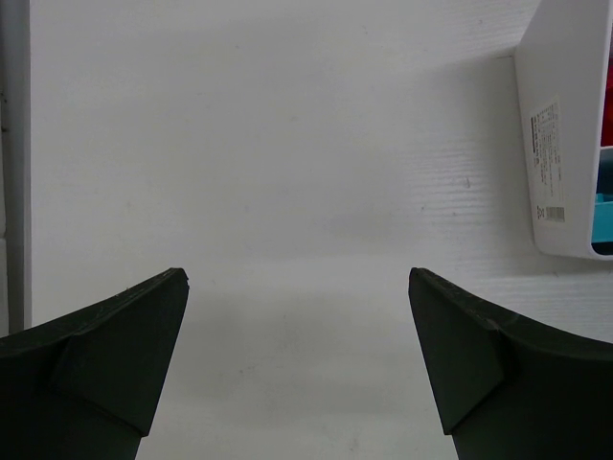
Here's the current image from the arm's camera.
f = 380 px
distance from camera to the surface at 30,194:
13.4 in
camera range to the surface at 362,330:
10.4 in
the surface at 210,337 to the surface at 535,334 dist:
10.0 in
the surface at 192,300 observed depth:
11.6 in
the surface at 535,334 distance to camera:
3.1 in
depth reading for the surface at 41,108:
13.2 in
